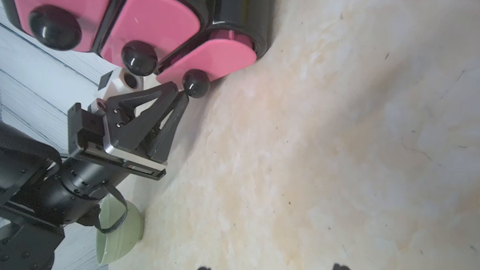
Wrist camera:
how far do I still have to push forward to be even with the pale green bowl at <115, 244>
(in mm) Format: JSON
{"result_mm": 206}
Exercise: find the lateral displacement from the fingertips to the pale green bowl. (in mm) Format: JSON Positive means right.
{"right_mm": -272}
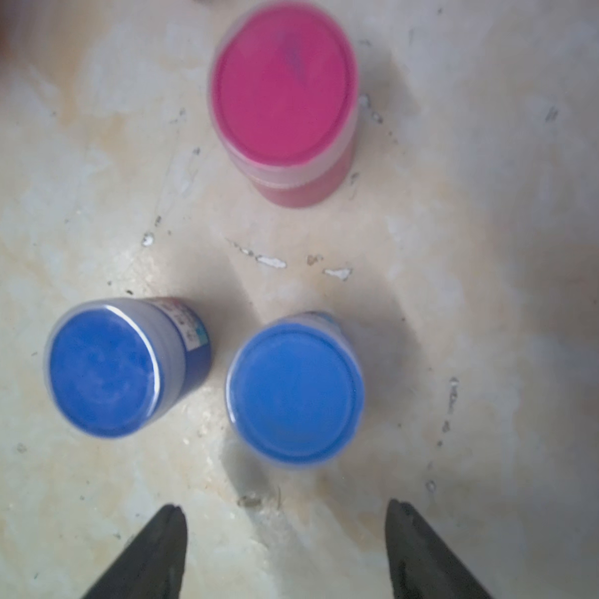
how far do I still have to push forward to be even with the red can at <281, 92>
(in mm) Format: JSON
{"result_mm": 20}
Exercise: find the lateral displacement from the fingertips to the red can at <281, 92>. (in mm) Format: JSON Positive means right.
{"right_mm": -2}
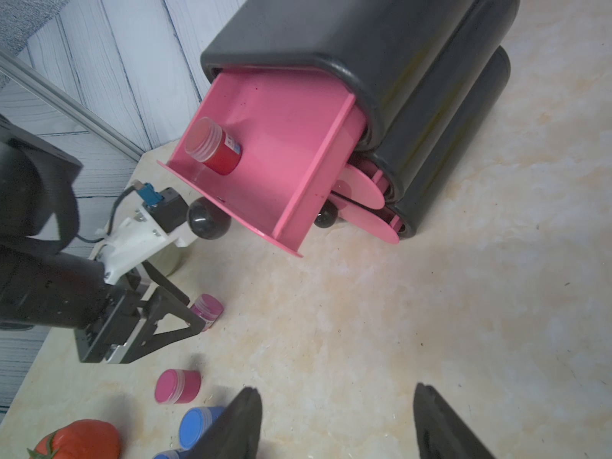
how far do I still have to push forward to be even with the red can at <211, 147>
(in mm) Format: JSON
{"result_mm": 153}
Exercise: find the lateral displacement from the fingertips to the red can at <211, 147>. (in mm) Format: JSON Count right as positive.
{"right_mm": -104}
